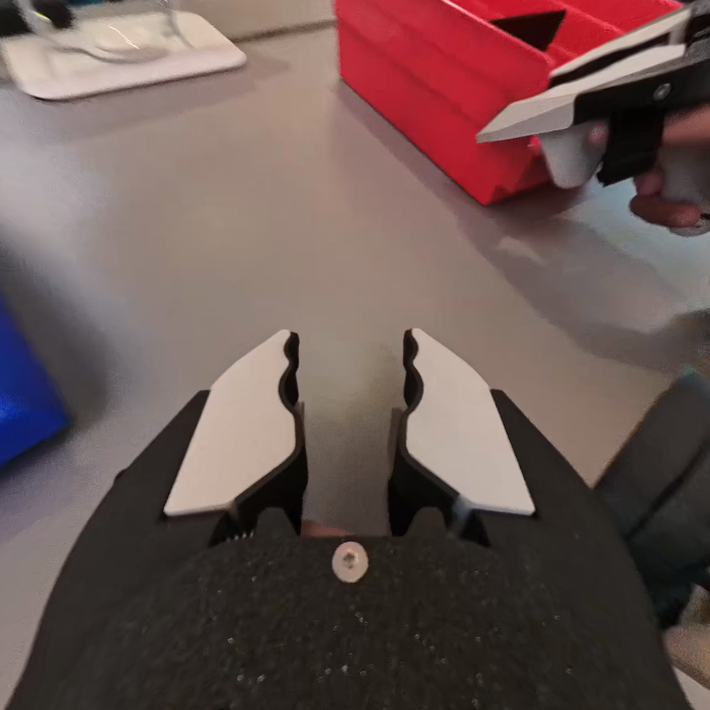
pixel (306, 320) depth: 199 millimetres
line length pixel (118, 469) to pixel (315, 54): 507 millimetres
larger camera distance pixel (120, 38) or pixel (75, 428): Pixel (120, 38)
camera depth of pixel (520, 127): 191 millimetres
pixel (118, 469) distance from lens: 149 millimetres
pixel (120, 38) / pixel (195, 110) distance: 150 millimetres
camera-to-pixel (195, 110) distance: 301 millimetres
